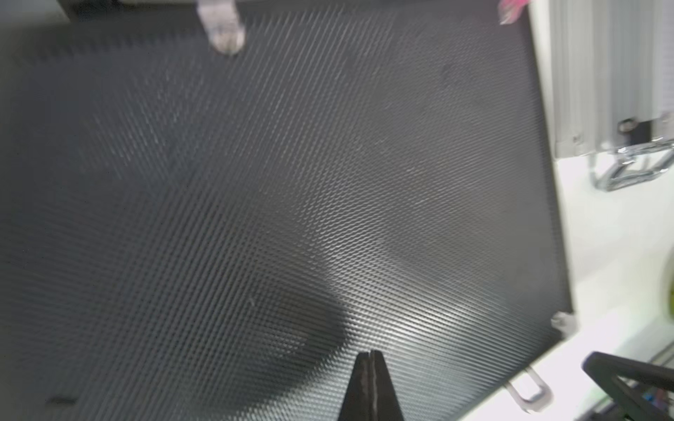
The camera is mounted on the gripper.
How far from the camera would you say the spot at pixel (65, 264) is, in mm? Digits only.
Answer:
74
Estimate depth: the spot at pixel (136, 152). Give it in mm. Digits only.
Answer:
76
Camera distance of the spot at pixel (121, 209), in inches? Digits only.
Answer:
3.0
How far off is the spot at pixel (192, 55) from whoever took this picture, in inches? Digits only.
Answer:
3.1
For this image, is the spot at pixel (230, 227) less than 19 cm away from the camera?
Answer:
Yes
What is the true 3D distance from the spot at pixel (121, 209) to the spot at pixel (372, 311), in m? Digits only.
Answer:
0.104
